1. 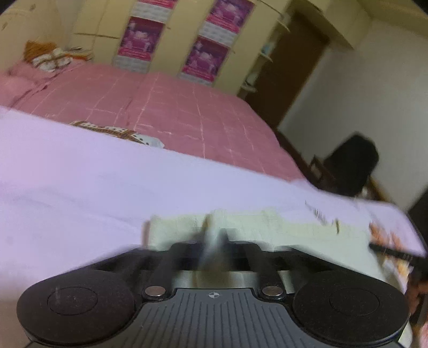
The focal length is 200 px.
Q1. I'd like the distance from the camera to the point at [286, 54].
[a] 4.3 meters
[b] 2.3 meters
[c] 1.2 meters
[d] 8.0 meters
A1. b

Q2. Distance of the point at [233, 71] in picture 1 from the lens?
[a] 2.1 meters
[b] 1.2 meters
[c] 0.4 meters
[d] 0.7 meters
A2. a

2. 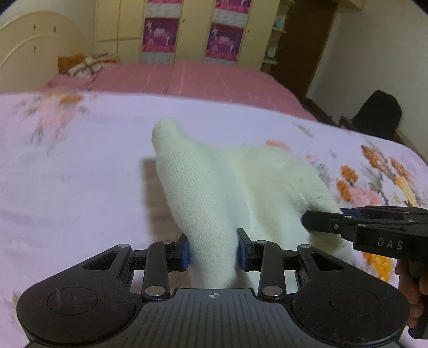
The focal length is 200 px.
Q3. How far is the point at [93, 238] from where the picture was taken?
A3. 0.2 meters

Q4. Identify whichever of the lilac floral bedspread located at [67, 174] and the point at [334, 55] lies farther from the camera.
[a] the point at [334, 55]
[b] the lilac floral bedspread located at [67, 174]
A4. a

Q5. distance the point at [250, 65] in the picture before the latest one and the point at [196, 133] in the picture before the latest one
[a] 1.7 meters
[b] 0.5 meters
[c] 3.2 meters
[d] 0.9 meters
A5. a

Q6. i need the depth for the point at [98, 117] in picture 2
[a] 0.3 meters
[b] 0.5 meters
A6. a

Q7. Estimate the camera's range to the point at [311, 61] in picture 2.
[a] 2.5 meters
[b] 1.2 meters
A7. a

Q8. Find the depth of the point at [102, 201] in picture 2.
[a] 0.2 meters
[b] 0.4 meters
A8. a

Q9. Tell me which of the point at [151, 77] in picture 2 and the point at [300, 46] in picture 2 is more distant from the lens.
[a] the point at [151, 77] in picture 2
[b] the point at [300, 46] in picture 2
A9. b

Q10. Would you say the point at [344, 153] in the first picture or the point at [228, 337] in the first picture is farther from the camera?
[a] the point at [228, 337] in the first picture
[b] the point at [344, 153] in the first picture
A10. b

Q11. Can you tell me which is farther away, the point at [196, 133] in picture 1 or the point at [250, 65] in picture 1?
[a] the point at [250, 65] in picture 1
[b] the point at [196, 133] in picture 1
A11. a

